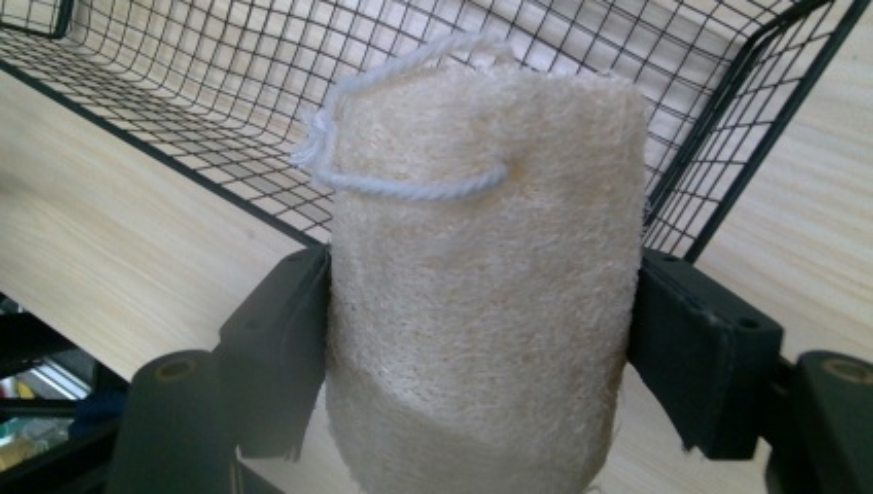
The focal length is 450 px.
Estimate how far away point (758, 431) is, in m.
0.07
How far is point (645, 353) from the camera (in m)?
0.09
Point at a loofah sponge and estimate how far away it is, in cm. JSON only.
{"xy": [486, 278], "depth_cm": 6.9}
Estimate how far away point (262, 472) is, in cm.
30.0
